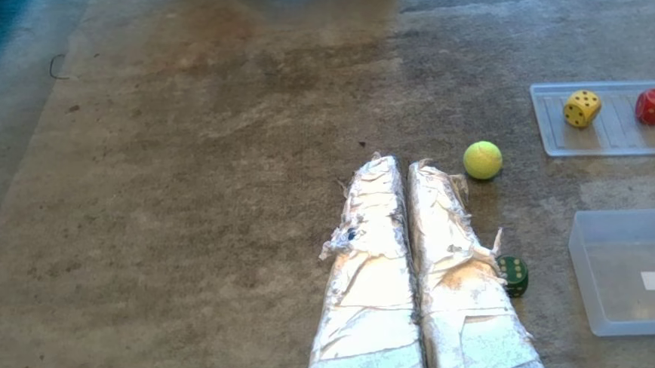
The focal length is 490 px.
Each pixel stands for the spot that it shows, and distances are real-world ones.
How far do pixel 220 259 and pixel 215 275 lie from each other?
0.101ft

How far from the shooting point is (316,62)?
42.50 inches

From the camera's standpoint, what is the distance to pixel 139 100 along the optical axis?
1074 millimetres

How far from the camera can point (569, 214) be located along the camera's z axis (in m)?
0.78

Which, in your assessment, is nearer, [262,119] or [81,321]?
[81,321]

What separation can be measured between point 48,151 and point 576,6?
119.3 centimetres

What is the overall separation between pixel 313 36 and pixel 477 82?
1.281ft

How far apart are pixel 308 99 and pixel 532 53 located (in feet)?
1.60

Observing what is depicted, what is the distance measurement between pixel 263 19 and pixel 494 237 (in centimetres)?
76.7

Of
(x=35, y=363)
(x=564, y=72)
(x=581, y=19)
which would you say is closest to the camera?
(x=35, y=363)

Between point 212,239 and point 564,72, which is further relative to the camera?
point 564,72

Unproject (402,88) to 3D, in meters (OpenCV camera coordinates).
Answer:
(0.156, -0.195, 1.002)

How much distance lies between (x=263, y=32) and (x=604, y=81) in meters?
0.75

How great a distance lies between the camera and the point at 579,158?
84.6cm

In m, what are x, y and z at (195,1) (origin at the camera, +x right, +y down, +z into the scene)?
(-0.330, -0.459, 1.274)

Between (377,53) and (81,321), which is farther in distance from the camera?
(377,53)

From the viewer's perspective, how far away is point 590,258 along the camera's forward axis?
0.73m

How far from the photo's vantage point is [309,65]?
3.538 feet

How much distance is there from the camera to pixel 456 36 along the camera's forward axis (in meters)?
1.08

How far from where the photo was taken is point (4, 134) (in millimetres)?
1060

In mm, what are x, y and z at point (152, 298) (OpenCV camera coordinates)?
(-278, 184, 791)

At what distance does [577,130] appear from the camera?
882 millimetres

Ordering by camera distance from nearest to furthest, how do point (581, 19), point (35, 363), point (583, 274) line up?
point (583, 274)
point (35, 363)
point (581, 19)
